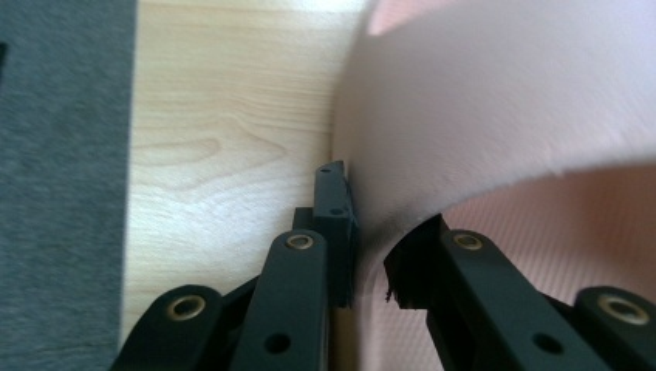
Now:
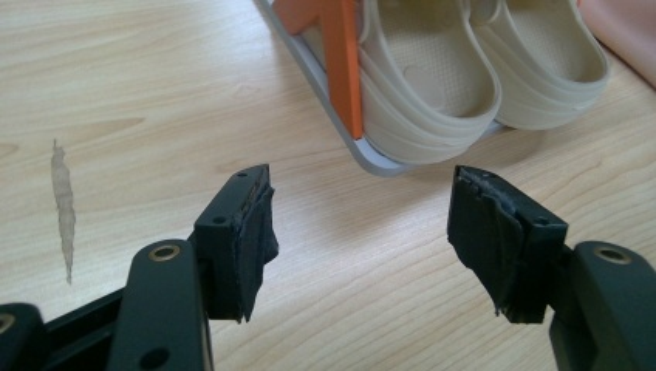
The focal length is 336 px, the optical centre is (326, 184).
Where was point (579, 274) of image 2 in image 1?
on the gripper
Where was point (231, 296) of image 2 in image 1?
on the gripper
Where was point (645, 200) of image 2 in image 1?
out of view
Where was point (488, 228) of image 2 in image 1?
on the gripper
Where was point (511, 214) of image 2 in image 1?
on the gripper
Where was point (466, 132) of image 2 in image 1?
out of view
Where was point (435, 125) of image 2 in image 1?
out of view
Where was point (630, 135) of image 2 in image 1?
out of view
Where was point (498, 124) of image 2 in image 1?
out of view
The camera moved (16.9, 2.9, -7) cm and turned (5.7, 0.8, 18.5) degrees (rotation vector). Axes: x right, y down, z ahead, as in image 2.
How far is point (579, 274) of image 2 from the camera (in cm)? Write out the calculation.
Match in image 1: it moves with the camera, so can't triangulate
Depth by eye ≈ 6.4 cm
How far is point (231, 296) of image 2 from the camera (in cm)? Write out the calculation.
Match in image 1: it moves with the camera, so can't triangulate
Depth by eye ≈ 7.4 cm
